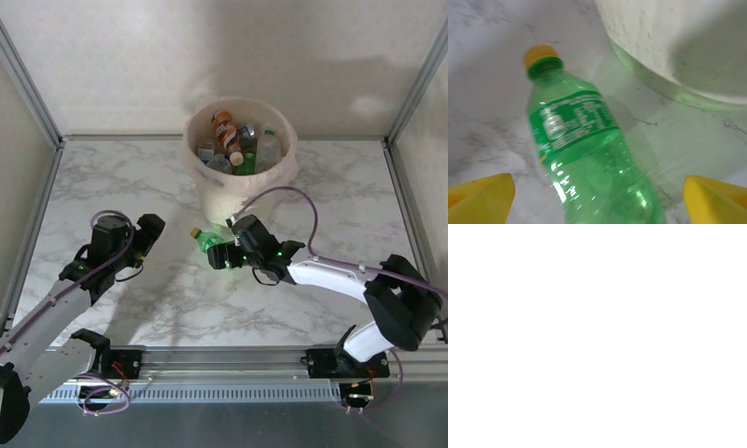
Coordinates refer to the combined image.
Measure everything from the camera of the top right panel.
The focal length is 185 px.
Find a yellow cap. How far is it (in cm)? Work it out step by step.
Position in the image: (542, 56)
Edge pixels: (523, 61), (553, 49)
Size in the image = sqrt((553 - 523)^2 + (61 - 49)^2) = 32 px
True size ≈ 2.6 cm
Distance = focal length * true size / size in the image = 185 * 2.6 / 32 = 15.0 cm
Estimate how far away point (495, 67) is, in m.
0.211
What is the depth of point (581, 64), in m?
0.186
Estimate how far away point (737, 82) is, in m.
0.089
